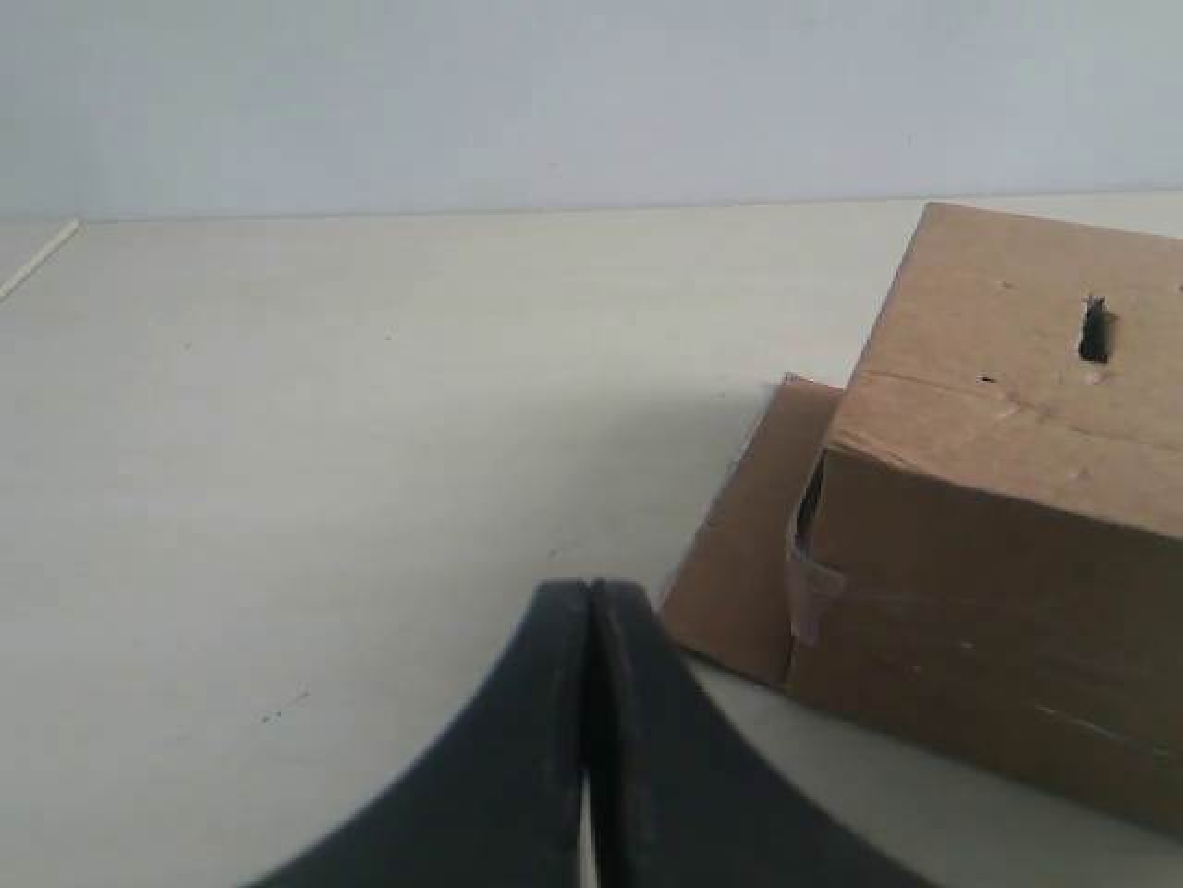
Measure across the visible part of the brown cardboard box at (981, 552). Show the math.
Actual size ≈ 21.4 cm
Endpoints: (915, 740), (1095, 229)
Size in pixels = √((1095 - 915)² + (740 - 229)²) = 542 px
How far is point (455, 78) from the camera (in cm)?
60.8
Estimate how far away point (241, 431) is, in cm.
45.9
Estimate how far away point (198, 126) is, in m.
0.629
